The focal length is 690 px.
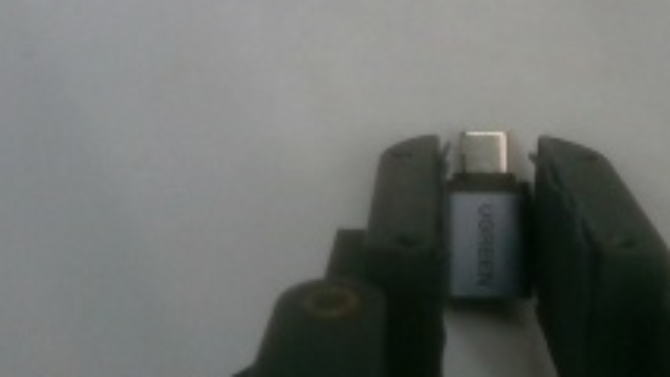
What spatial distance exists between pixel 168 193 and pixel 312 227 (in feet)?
0.08

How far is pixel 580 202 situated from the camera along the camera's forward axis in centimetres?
7.6

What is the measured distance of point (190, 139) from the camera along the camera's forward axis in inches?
4.81

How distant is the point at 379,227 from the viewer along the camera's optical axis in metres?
0.08

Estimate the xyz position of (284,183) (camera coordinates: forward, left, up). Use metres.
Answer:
(0.119, 0.008, 0.001)

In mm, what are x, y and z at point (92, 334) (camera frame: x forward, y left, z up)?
(120, 39, -24)

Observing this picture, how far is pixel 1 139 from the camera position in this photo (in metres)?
0.13

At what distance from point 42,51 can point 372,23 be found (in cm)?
5.9

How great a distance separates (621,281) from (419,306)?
0.02m

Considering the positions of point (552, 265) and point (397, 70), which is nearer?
point (552, 265)

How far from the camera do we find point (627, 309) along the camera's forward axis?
0.07 metres

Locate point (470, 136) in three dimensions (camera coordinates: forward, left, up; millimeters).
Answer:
(105, -21, 8)

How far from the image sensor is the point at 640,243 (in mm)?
69

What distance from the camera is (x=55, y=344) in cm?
12.1

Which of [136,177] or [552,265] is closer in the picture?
[552,265]

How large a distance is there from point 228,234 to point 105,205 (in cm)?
2.2

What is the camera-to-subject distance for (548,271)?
3.26 inches

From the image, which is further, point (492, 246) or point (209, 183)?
point (209, 183)

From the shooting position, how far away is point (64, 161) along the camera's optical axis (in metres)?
0.12
